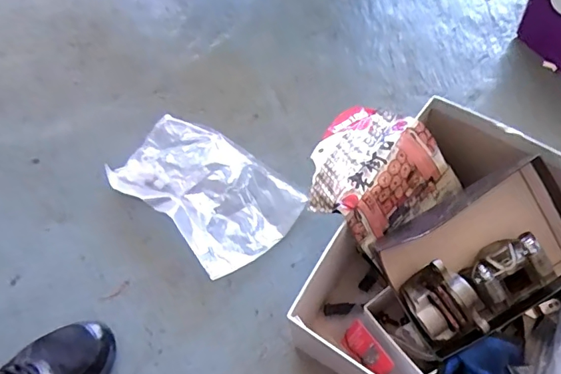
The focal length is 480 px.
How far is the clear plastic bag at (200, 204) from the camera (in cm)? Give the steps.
Edge pixels: (150, 131), (274, 245)
Physical size ~ 24.3 cm
Size in the image = sqrt((274 - 150)**2 + (245 - 131)**2) = 168 px
Depth = focal length * physical size / size in the image = 480 * 24.3 / 168 = 69.4 cm
